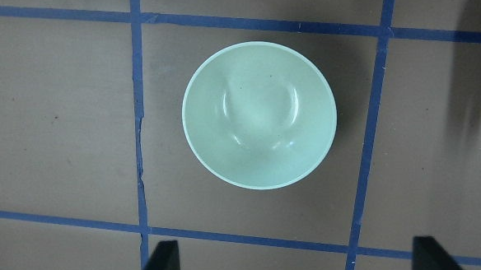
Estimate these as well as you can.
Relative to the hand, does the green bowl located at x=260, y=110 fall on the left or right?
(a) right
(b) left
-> b
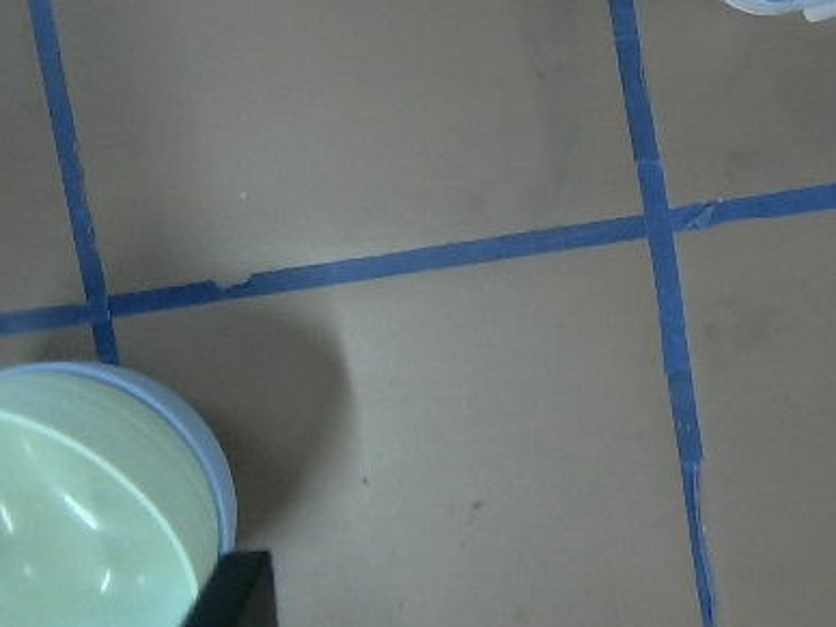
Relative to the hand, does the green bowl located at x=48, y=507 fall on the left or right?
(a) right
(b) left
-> b
